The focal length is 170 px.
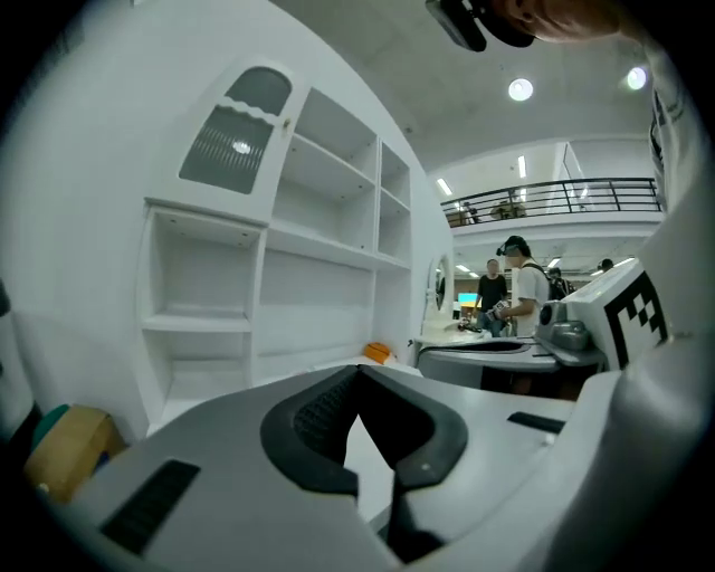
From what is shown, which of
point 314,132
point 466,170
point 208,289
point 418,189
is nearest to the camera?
point 208,289

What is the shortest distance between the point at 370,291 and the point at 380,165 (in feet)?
2.337

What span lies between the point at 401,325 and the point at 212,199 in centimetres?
95.0

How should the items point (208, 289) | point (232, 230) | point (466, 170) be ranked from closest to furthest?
point (232, 230)
point (208, 289)
point (466, 170)

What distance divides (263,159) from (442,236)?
7.219 ft

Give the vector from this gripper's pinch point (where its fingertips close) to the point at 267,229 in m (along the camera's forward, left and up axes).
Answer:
(0.309, 0.254, 0.206)

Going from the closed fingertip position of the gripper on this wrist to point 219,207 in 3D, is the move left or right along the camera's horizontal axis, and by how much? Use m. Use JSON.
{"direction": "left", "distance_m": 0.331}

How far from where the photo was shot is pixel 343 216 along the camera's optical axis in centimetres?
86.3

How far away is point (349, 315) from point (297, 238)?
55.4 centimetres

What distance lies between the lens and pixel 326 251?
660 mm

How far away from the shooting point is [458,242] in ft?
15.321

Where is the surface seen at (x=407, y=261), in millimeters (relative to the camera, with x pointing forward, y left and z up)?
(921, -280, 131)

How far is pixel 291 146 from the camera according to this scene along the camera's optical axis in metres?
0.483

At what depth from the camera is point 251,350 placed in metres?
0.384

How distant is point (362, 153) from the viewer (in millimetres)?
809

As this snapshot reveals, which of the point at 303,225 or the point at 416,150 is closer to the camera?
the point at 303,225

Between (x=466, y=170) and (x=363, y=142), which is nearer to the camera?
(x=363, y=142)

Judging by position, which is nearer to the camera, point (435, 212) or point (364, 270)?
point (364, 270)

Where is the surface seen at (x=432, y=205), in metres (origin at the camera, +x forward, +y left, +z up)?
(1.843, -0.921, 0.979)

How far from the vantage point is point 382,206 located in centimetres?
87.7

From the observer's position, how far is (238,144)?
1.043 ft

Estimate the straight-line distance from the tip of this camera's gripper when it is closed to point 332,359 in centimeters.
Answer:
81.9

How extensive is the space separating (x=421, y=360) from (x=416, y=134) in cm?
631.4

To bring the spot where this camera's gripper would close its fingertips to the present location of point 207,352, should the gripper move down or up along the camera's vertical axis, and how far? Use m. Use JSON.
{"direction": "down", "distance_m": 0.192}

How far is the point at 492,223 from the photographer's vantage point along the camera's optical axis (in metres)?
3.950

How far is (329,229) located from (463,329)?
1.770m

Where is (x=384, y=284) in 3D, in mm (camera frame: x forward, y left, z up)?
(1027, -170, 5)
